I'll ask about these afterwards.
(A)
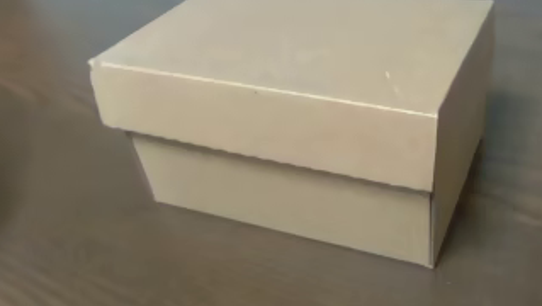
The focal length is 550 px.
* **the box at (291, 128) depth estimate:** 11 inches.
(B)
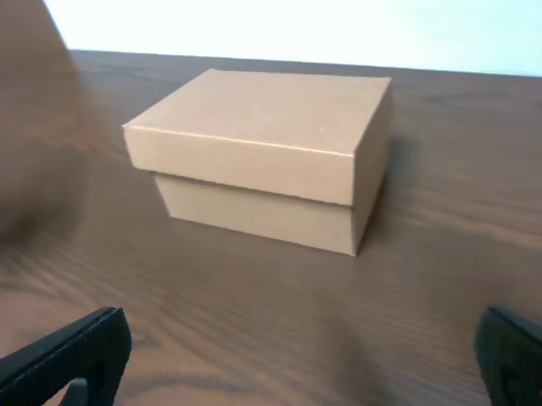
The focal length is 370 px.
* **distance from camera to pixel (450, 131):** 16 inches.
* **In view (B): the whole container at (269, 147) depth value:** 10 inches.
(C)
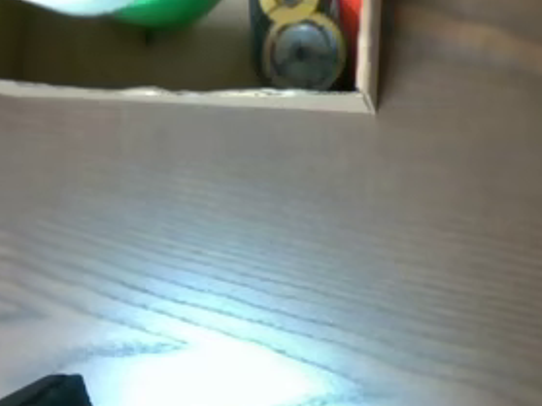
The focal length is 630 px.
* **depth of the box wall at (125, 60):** 14 inches.
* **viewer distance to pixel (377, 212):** 13 inches.
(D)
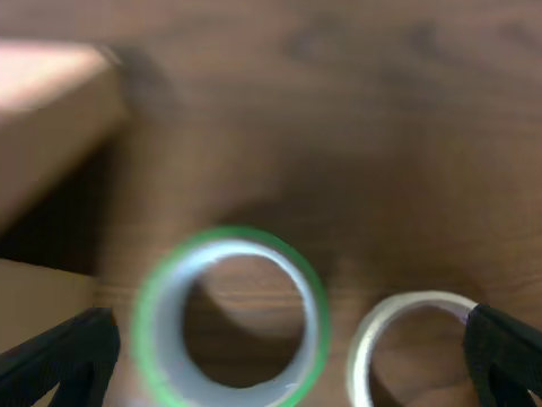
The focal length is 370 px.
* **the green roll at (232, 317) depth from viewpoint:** 8 inches.
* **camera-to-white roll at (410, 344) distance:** 8 inches.
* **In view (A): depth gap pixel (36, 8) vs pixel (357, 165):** 19 inches.
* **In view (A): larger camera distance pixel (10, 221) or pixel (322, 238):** Pixel (10, 221).
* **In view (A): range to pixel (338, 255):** 12 inches.
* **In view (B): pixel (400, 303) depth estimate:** 10 inches.
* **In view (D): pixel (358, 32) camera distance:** 10 inches.
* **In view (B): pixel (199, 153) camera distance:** 11 inches.
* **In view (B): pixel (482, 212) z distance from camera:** 12 inches.
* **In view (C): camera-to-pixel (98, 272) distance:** 14 inches.
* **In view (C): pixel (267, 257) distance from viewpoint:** 13 inches.
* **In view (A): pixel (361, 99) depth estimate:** 10 inches.
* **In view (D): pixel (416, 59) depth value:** 10 inches.
